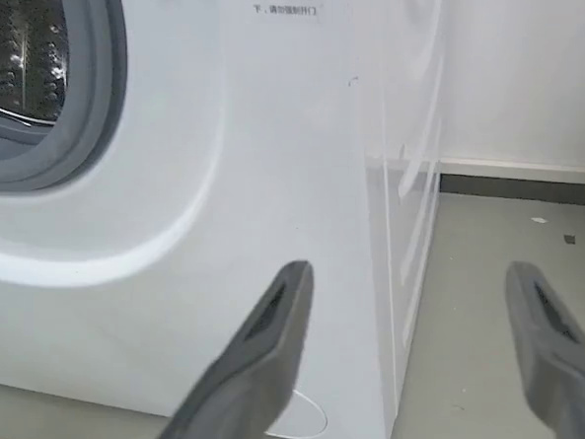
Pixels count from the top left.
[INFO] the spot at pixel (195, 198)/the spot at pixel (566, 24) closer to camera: spot at pixel (195, 198)
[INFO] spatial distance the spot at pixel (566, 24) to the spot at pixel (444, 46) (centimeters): 16.9
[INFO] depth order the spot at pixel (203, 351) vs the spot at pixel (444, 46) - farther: spot at pixel (444, 46)
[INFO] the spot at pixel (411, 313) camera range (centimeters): 55.8
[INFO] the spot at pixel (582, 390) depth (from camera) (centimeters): 6.8
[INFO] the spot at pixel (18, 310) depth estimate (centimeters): 49.6
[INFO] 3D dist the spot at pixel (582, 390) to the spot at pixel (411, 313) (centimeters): 50.5
